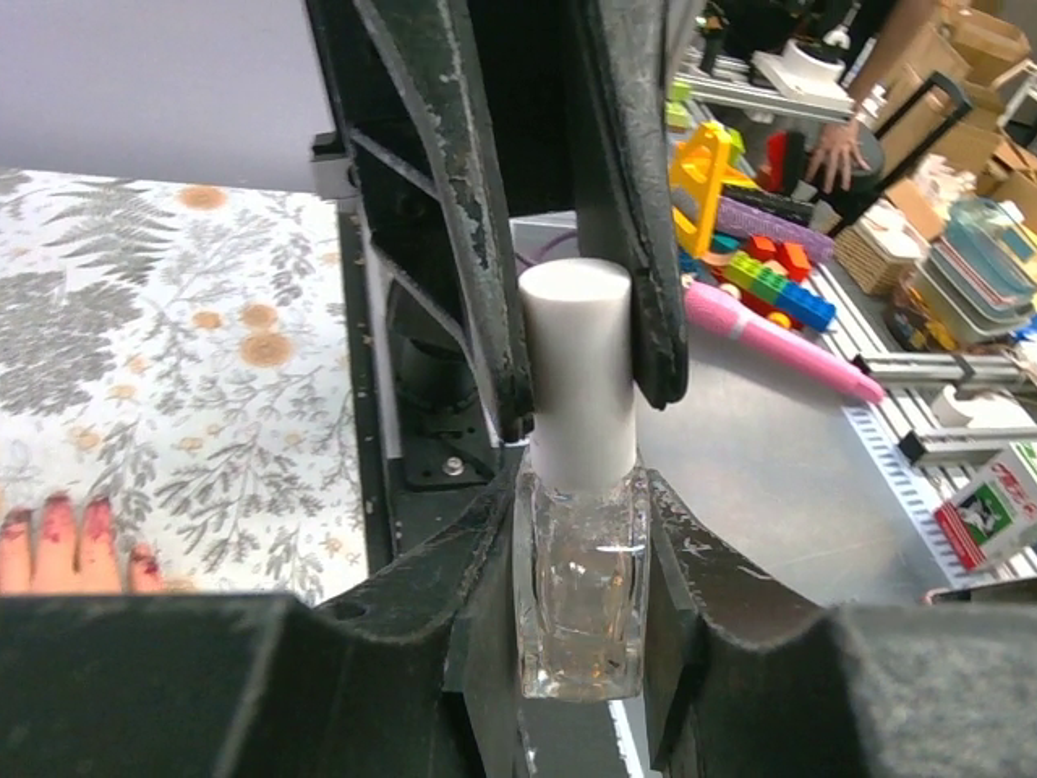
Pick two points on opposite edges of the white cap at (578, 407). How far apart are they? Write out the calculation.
Physical size ≈ 3.4 cm
Edges: (574, 258), (581, 490)
Size in the image = √((581 − 574)² + (490 − 258)²) = 232 px
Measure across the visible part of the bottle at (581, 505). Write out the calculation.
Physical size ≈ 7.0 cm
Edges: (581, 260), (581, 701)
Size in the image = 701 − 260 = 441 px
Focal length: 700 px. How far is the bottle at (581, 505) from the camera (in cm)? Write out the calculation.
Depth = focal length × physical size / size in the image = 700 × 7.0 / 441 = 11.1 cm
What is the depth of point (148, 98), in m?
0.647
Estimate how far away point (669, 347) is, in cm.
9.4
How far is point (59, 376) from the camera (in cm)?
49.7
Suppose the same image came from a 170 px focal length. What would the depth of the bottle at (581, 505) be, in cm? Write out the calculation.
Depth = focal length × physical size / size in the image = 170 × 7.0 / 441 = 2.7 cm
